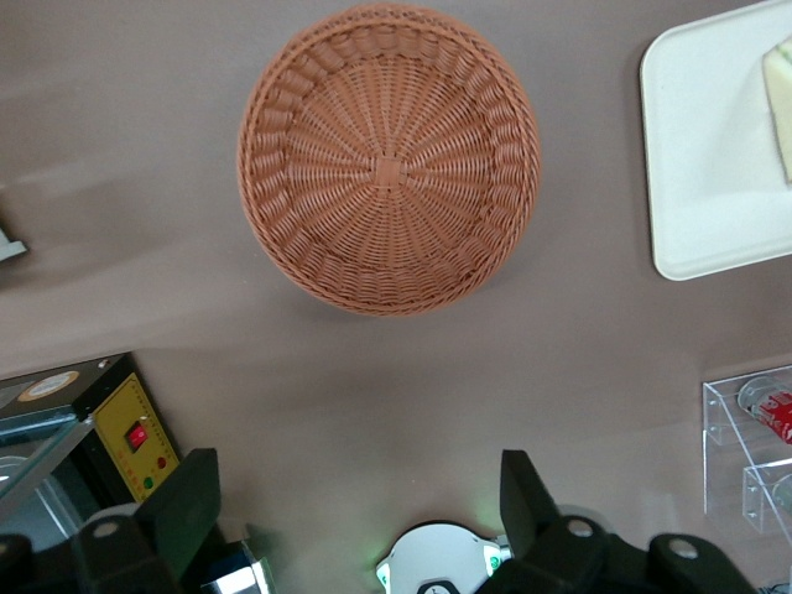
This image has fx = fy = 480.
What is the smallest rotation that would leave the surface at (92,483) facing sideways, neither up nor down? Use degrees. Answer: 46
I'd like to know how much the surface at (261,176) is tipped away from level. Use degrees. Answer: 59
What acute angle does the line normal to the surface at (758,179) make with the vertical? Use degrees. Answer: 1
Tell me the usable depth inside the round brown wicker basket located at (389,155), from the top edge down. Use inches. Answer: 2
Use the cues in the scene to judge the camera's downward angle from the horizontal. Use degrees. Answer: 69
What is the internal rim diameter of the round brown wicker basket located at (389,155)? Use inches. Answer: 11
